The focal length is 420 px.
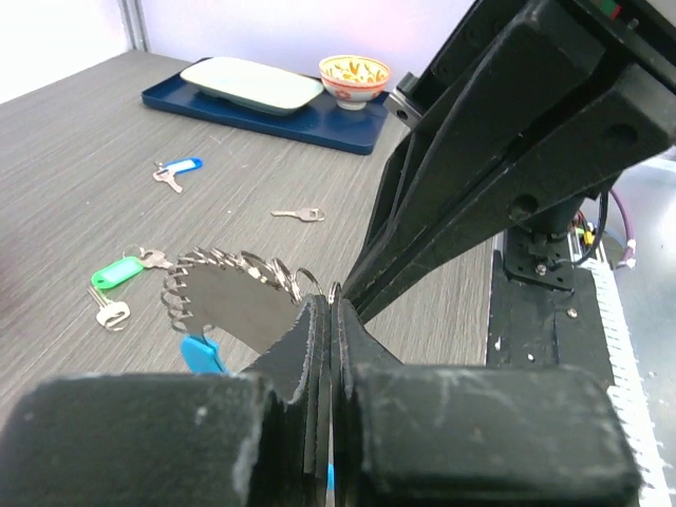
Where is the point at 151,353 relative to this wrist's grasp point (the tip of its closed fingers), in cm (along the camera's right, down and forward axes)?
(-14.3, 5.8, 17.3)

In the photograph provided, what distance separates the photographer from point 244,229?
44.0 centimetres

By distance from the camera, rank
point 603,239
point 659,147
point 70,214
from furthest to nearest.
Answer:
point 603,239 > point 70,214 > point 659,147

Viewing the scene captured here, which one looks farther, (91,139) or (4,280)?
(91,139)

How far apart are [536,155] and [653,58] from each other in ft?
0.109

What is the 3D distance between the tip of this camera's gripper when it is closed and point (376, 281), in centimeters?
2.1

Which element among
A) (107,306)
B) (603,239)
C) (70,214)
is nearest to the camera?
(107,306)

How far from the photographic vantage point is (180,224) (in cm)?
43.6

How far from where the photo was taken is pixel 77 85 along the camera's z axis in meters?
0.656

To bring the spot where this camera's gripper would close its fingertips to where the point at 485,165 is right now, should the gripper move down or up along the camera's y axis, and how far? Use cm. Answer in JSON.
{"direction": "up", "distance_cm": 4.6}

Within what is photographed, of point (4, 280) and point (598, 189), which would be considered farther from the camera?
point (598, 189)

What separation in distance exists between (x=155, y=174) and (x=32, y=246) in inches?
6.06

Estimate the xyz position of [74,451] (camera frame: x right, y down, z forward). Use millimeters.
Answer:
(-19, 14, 30)

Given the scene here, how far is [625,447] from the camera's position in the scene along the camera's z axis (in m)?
0.031

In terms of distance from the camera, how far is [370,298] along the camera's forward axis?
159mm

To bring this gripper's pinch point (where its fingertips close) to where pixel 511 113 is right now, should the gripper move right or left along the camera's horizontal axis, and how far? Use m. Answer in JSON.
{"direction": "right", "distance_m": 0.051}

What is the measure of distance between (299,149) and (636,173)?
0.506 metres

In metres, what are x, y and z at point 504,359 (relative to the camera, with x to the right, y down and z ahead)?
(0.140, 0.088, 0.350)

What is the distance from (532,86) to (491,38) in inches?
1.15

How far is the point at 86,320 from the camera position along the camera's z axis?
1.110 ft

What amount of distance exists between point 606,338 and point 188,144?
1.746 feet

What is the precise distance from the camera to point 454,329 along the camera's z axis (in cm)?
37.0

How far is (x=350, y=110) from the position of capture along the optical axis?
2.210 feet

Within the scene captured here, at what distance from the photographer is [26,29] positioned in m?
0.619

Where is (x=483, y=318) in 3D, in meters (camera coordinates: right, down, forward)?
(0.133, 0.058, 0.382)

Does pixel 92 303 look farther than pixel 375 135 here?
No

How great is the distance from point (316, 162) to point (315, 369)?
49.3 cm
